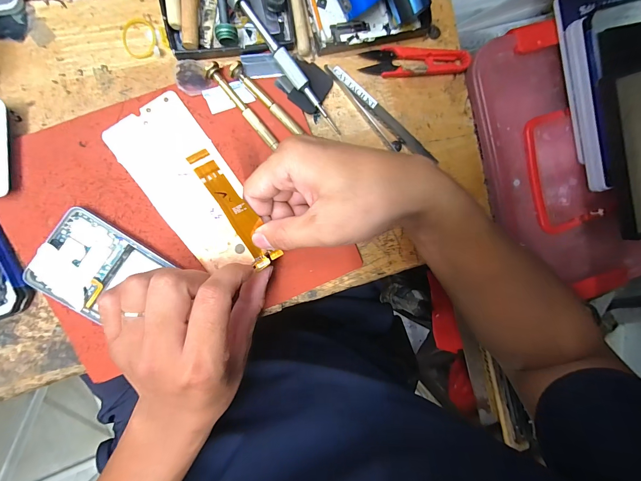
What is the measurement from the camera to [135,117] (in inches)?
9.02

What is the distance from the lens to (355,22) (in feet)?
0.823

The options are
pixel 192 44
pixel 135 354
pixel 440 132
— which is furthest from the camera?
pixel 440 132

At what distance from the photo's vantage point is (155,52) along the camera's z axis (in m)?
0.229

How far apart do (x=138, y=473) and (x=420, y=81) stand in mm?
391

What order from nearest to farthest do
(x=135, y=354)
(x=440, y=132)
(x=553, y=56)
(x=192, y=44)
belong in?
(x=135, y=354) → (x=192, y=44) → (x=440, y=132) → (x=553, y=56)

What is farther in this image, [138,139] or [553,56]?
[553,56]

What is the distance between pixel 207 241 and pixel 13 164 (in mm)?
149

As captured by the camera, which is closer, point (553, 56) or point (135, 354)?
point (135, 354)

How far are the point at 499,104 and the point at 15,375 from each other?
1.746ft

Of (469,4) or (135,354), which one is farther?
(469,4)

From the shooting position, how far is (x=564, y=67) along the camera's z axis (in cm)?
31.3

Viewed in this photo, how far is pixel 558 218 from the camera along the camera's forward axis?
0.338m

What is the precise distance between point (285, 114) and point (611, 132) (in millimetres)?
330

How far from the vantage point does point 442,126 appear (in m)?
0.277

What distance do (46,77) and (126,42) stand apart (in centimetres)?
6.5

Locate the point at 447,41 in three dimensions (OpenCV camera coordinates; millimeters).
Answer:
(117, -184, 267)

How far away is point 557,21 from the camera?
304 mm

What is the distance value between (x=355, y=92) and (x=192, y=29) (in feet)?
0.450

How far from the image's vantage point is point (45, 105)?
0.224m

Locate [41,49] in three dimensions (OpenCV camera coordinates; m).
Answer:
(-0.212, -0.145, 0.219)

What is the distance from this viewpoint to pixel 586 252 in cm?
35.2

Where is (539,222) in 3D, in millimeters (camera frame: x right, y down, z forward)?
(257, -21, 339)
